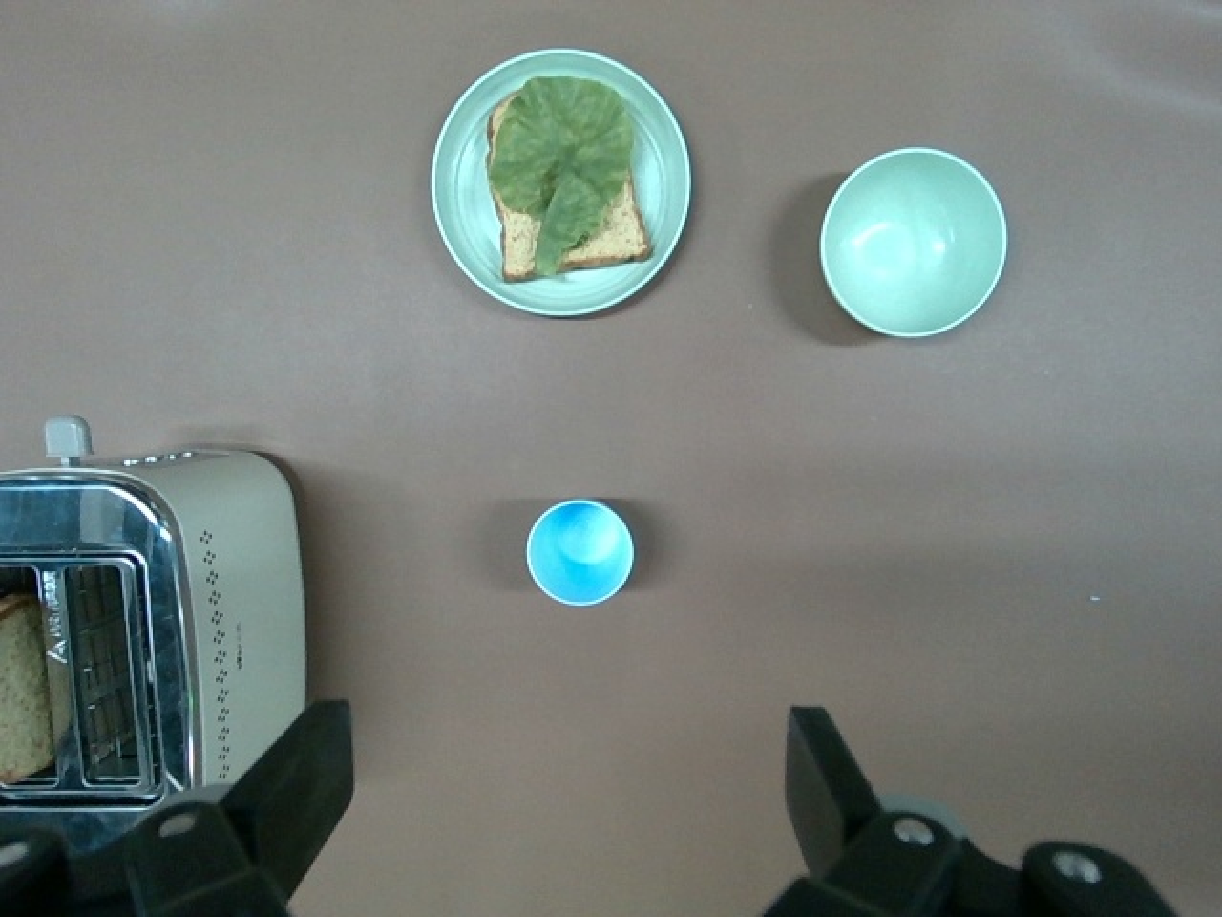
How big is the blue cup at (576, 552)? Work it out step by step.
Physical span ~ 8.3 cm
Endpoints: (527, 552), (632, 552)
Span in pixels = 632 - 527 = 105 px
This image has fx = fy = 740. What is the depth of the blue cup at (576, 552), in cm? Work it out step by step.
Distance = focal length * physical span / span in pixels = 740 * 8.3 / 105 = 58.5 cm
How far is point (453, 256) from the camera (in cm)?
57.1
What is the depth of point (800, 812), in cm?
13.9
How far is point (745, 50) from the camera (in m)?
0.58
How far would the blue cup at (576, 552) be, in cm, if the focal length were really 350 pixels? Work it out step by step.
Distance = focal length * physical span / span in pixels = 350 * 8.3 / 105 = 27.7 cm
